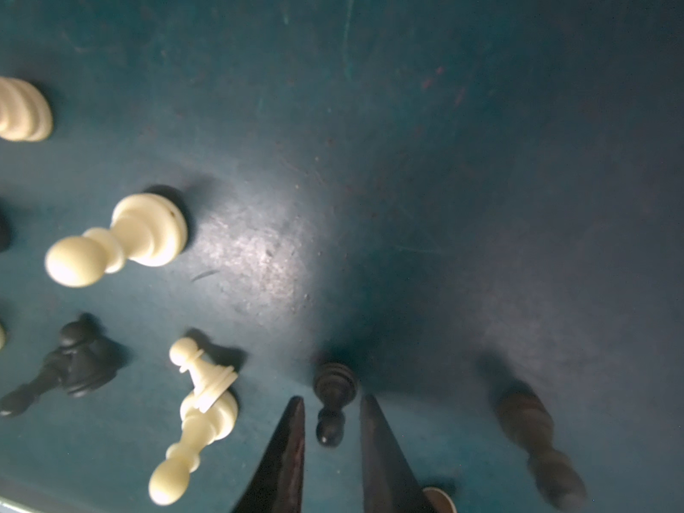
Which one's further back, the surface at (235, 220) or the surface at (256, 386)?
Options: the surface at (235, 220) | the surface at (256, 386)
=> the surface at (256, 386)
